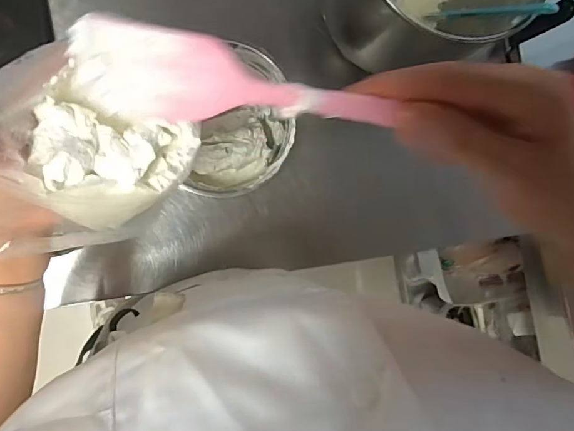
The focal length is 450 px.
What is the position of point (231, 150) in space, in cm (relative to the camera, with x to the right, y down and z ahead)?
(-7.3, -8.3, 56.0)

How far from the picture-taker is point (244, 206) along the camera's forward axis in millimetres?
616

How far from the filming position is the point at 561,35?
4.490 ft

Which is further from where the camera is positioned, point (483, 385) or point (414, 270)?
point (414, 270)

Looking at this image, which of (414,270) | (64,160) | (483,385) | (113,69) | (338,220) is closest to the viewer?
(113,69)

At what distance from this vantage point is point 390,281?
4.737 ft

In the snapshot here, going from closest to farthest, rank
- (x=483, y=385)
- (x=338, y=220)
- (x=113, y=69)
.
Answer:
(x=113, y=69), (x=483, y=385), (x=338, y=220)

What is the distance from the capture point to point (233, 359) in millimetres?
244

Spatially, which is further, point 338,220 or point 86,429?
point 338,220

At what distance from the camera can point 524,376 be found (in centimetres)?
27.1

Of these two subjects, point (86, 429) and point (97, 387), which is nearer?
point (86, 429)

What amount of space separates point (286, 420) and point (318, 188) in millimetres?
453

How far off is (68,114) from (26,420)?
0.503ft

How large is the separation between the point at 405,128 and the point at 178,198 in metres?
0.43

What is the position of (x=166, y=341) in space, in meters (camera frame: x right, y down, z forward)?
(-0.068, 0.069, 0.250)

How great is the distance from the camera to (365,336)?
0.26 m

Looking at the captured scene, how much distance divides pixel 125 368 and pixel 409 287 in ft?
4.10

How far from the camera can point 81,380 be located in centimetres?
23.5

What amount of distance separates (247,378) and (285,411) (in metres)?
0.03

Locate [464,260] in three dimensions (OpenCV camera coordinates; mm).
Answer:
(461, 115, 1292)

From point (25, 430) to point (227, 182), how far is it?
0.42 m

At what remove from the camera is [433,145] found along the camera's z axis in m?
0.22

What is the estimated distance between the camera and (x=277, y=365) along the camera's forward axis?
24.4cm
